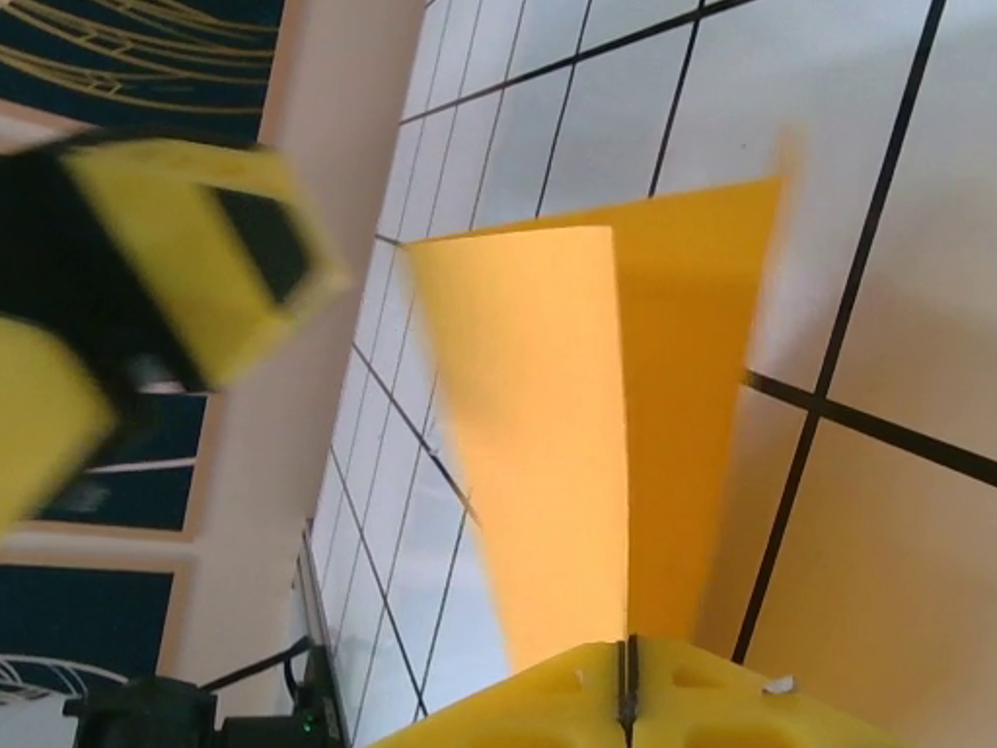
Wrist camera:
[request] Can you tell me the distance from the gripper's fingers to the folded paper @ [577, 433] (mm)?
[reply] about 41 mm
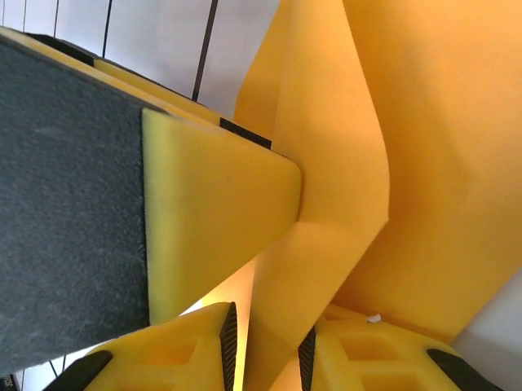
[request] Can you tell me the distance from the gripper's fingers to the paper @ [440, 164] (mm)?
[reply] about 61 mm
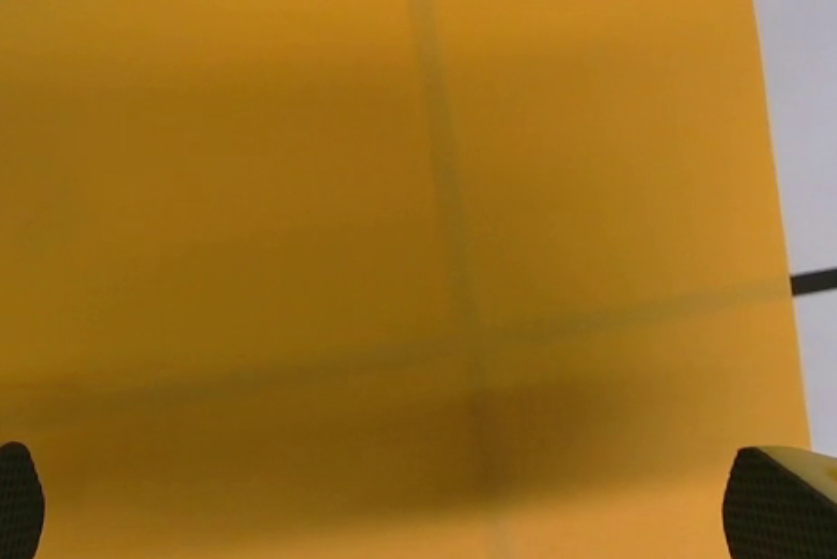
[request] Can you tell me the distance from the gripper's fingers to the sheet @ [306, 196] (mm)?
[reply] about 46 mm
